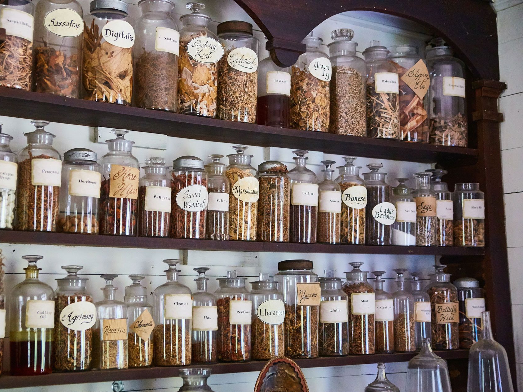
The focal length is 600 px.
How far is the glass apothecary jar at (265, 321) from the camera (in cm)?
166.6
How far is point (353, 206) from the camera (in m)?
1.852
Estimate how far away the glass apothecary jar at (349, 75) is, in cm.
188.0
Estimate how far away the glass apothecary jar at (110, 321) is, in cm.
147.8
